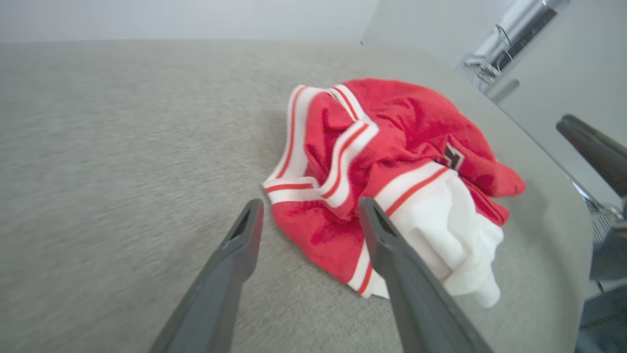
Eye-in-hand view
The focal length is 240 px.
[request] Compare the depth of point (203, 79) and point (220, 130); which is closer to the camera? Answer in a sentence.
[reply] That's point (220, 130).
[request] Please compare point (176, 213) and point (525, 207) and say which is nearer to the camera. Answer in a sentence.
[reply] Point (176, 213) is in front.
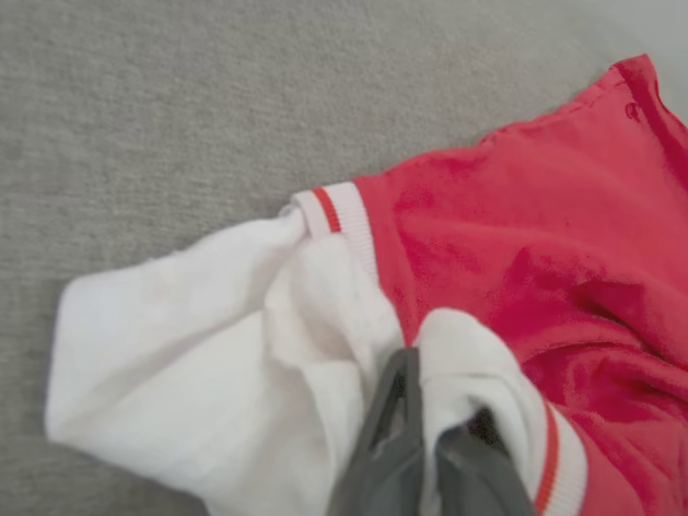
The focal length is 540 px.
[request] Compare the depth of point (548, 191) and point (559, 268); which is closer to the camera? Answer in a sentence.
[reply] That's point (559, 268).
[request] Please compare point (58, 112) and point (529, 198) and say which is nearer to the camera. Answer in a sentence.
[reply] Point (58, 112) is in front.
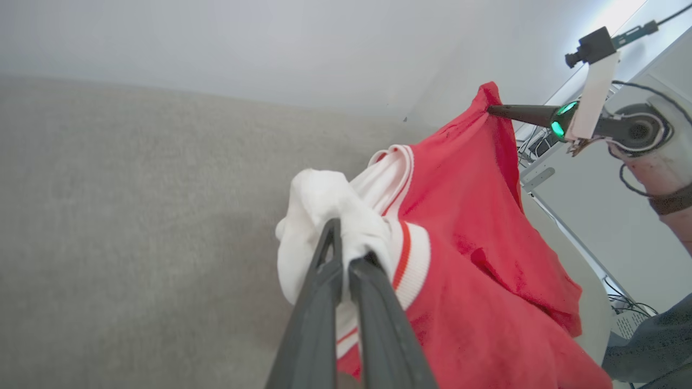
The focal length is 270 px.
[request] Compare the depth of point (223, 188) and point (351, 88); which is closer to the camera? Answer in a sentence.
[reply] That's point (223, 188).
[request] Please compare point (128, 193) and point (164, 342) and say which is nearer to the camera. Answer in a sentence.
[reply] Point (164, 342) is in front.
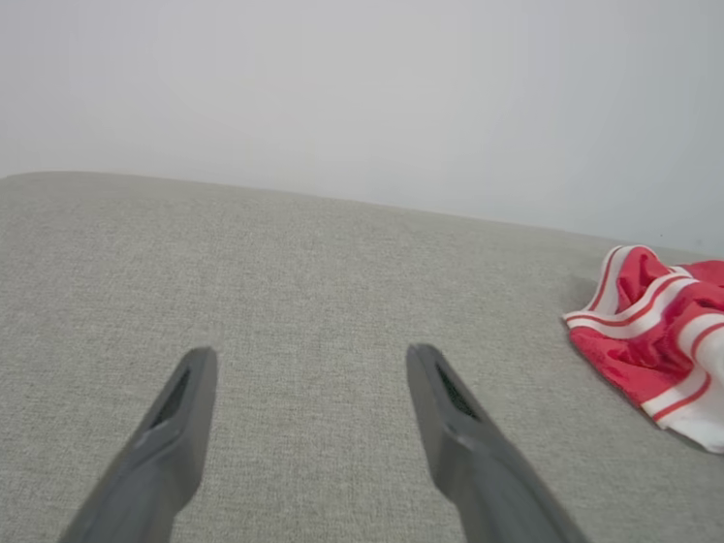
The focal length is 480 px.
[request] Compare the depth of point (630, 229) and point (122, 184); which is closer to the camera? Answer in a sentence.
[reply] That's point (122, 184).
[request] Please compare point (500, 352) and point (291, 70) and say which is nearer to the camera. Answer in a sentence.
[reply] Point (500, 352) is in front.
